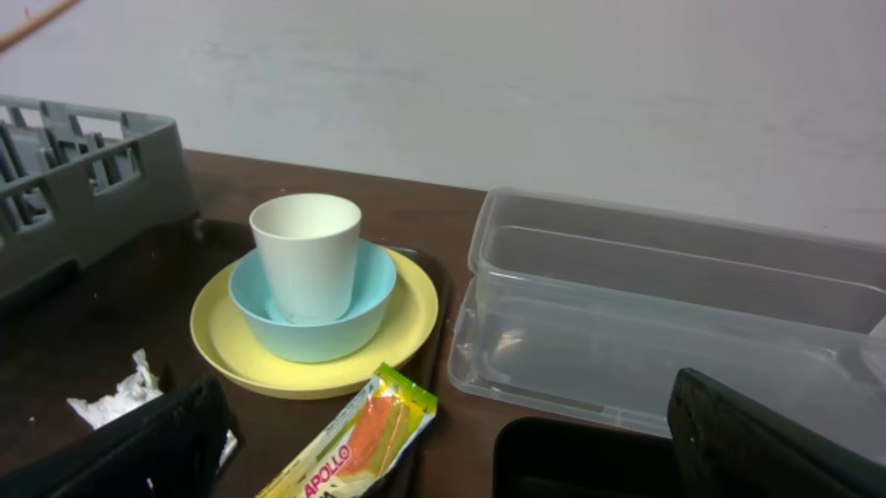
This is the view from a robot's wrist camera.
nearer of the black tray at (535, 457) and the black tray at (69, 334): the black tray at (535, 457)
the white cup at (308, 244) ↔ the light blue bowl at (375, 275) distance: 3.0 in
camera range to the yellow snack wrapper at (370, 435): 10.0 in
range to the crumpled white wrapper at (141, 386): 10.6 in
